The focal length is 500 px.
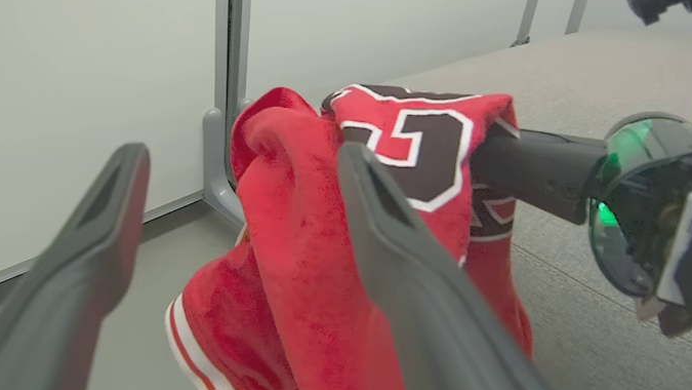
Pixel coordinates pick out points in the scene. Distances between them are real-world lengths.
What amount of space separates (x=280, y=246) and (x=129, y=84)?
0.639 metres

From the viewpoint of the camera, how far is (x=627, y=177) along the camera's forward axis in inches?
6.28

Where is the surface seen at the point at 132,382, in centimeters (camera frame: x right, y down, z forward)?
(-28.7, 25.5, 67.9)

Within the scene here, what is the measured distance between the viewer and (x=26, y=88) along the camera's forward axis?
0.594 metres

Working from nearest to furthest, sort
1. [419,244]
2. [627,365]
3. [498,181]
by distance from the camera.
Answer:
[419,244], [498,181], [627,365]

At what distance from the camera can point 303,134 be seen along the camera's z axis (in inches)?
7.07

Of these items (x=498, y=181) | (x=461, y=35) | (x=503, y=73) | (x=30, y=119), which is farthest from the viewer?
(x=461, y=35)

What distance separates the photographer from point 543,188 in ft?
0.592

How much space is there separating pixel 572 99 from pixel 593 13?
0.912 m

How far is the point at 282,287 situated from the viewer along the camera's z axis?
0.172 m

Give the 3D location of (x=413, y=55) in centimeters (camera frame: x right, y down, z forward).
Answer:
(16.6, -33.7, 122.6)

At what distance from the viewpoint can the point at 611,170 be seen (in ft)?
0.543

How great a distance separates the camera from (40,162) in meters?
0.658

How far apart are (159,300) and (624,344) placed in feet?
2.071

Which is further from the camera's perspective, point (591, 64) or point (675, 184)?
point (591, 64)

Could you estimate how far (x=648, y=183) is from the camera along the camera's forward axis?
0.511 feet

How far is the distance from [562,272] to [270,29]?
24.89 inches

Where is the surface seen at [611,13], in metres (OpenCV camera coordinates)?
(0.707, -0.486, 1.402)

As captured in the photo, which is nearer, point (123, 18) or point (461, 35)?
point (123, 18)

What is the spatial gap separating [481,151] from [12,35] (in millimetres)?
613

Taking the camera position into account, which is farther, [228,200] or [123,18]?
[228,200]

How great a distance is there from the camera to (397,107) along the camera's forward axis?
0.174 meters

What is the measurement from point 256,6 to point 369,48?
342mm
